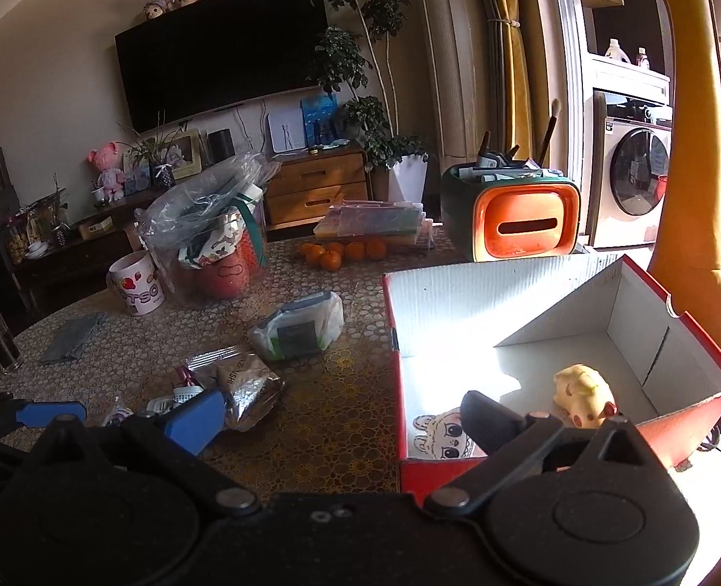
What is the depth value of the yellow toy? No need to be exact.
258 mm
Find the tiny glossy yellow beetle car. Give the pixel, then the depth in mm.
I don't see any tiny glossy yellow beetle car in this image.
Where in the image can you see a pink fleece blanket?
There isn't a pink fleece blanket in this view.
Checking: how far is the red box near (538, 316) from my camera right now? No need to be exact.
368 mm
